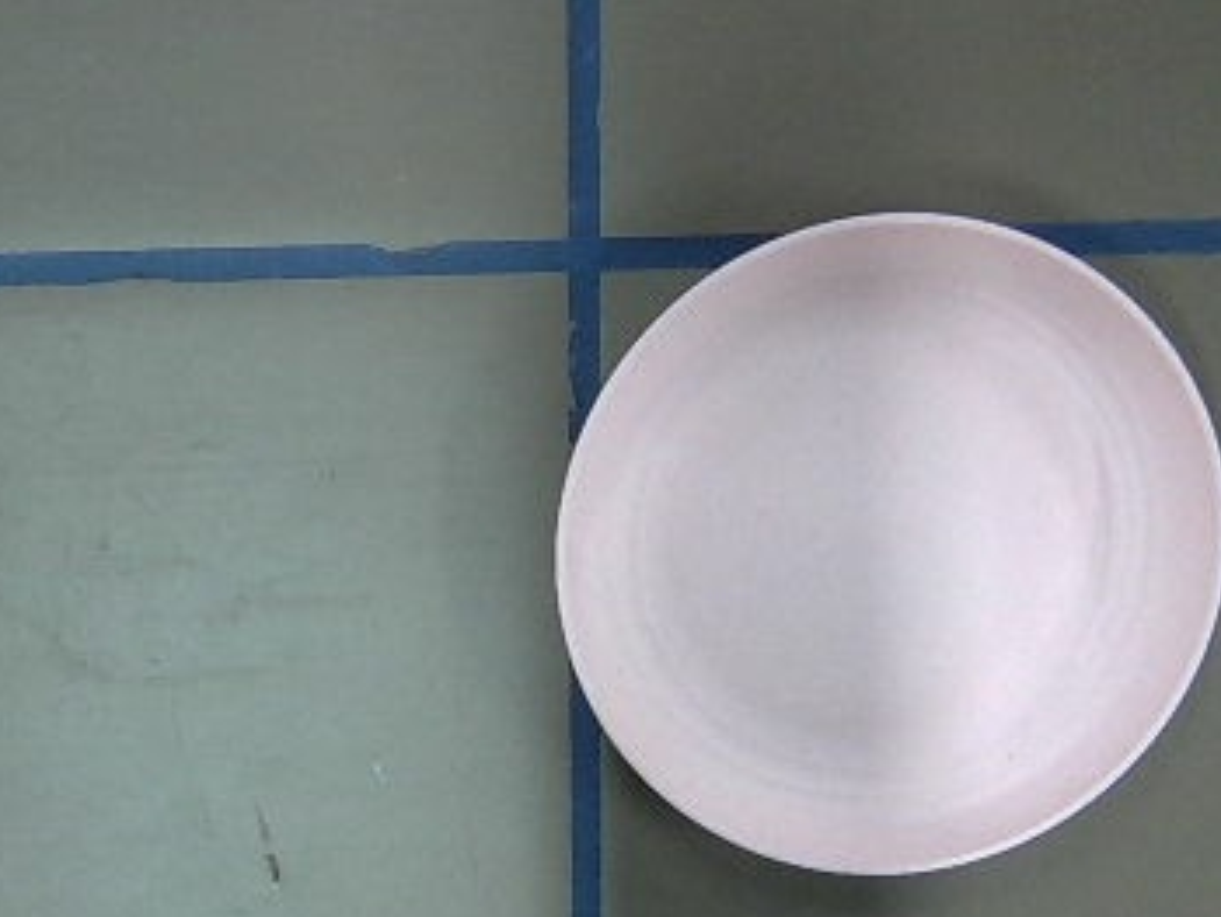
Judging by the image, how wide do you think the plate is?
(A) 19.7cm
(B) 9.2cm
A
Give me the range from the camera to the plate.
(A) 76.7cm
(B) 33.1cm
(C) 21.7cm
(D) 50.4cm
D
